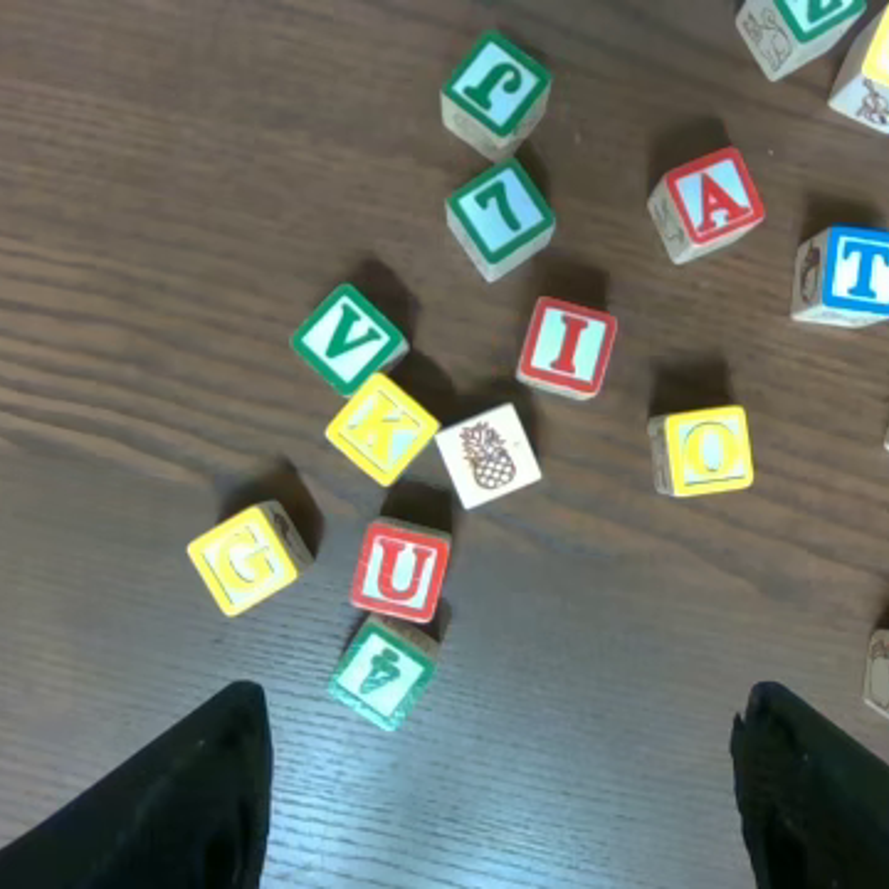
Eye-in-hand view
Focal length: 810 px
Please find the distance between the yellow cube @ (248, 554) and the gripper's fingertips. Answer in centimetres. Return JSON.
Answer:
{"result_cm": 21}
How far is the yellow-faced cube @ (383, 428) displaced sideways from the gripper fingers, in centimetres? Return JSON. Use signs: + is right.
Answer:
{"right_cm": -4}
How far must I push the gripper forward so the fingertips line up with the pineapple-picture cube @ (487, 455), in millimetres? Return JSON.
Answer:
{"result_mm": 184}
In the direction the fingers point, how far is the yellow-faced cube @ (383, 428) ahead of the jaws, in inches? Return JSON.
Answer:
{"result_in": 7}
